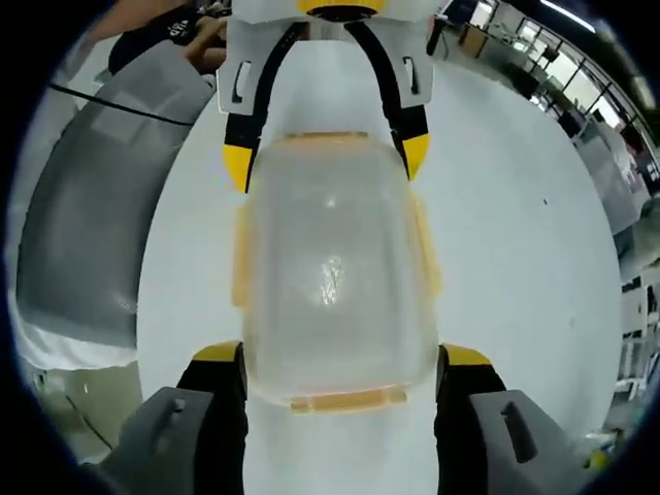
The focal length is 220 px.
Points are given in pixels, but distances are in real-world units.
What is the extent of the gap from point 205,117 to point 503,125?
568 mm

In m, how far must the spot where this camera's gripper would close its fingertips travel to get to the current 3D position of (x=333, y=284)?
0.039

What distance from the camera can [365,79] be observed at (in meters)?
0.298

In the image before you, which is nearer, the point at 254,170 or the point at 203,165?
the point at 254,170

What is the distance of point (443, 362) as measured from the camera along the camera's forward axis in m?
0.087

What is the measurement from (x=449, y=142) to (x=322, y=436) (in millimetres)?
379

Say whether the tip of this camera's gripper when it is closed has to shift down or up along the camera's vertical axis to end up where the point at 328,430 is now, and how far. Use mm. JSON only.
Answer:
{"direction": "down", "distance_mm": 101}

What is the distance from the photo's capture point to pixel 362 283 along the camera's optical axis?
12.9 centimetres

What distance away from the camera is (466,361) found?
80mm

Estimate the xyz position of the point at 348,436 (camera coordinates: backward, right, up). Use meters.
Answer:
(-0.142, 0.009, -0.164)

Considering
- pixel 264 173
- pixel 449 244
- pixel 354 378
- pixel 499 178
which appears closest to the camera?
pixel 354 378

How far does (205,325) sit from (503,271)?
0.316m

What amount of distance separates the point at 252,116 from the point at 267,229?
72 mm

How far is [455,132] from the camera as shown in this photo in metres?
0.265

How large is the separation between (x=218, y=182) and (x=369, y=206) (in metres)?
0.179

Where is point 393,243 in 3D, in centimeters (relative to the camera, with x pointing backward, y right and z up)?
(-13.8, 3.6, 0.5)

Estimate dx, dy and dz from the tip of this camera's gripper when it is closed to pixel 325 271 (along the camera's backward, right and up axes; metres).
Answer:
(-0.003, -0.019, 0.043)

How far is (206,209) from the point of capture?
201 millimetres

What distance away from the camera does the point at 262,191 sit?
13.5 cm

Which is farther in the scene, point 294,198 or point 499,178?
point 499,178

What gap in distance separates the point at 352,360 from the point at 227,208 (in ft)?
0.606

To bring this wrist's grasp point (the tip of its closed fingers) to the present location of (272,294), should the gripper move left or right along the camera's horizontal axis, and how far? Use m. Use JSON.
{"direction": "left", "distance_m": 0.049}

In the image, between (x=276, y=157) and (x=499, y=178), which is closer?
(x=276, y=157)

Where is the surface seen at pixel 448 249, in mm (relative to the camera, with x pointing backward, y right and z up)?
(-201, 111, 3)

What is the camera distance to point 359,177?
0.147 metres

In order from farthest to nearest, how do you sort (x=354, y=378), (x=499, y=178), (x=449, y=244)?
(x=499, y=178)
(x=449, y=244)
(x=354, y=378)

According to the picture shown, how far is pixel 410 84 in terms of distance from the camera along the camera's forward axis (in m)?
0.090
